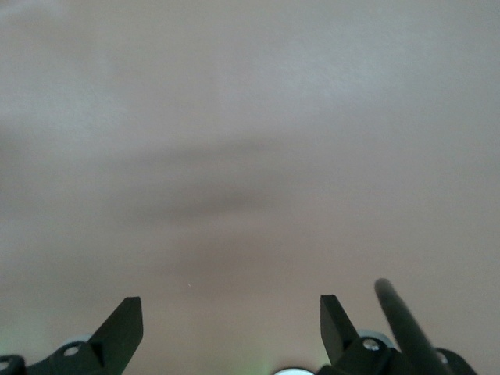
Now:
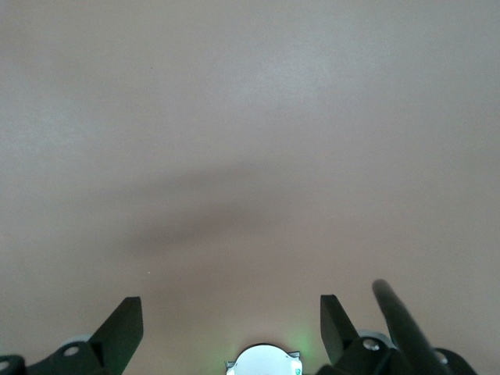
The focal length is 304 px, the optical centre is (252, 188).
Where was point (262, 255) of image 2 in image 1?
[306, 281]
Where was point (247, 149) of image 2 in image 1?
[302, 171]
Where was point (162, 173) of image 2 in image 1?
[211, 188]
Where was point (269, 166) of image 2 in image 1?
[324, 191]
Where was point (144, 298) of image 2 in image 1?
[181, 309]
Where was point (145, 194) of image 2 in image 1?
[192, 208]
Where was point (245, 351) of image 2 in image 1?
[278, 372]
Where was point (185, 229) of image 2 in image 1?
[229, 246]
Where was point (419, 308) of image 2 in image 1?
[472, 354]
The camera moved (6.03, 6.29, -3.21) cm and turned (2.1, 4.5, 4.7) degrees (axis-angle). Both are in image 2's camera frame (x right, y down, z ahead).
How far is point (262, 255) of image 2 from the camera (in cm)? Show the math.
Same point in image 1: (306, 281)
Lens distortion: small
With the camera's turn undone = (306, 281) rotated by (-2.1, -4.5, -4.7) degrees = (290, 288)
Shift in y = 288 − 255 = 33 px
Pixels from centre = 288 − 188 = 100 px
Depth = (focal length × move down − pixels from centre × move ahead) / shift = (304 × 6.29 − 100 × (-3.21)) / 33 = (1912.16 − (-321)) / 33 = 2233.16 / 33 = 67.7 cm
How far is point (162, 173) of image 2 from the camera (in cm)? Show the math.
Same point in image 1: (211, 188)
Lens distortion: small
With the camera's turn undone = (211, 188) rotated by (-2.1, -4.5, -4.7) degrees = (187, 204)
Shift in y = 204 − 173 = 31 px
Pixels from centre = 204 − 188 = 16 px
Depth = (focal length × move down − pixels from centre × move ahead) / shift = (304 × 6.29 − 16 × (-3.21)) / 31 = (1912.16 − (-51.36)) / 31 = 1963.52 / 31 = 63.3 cm
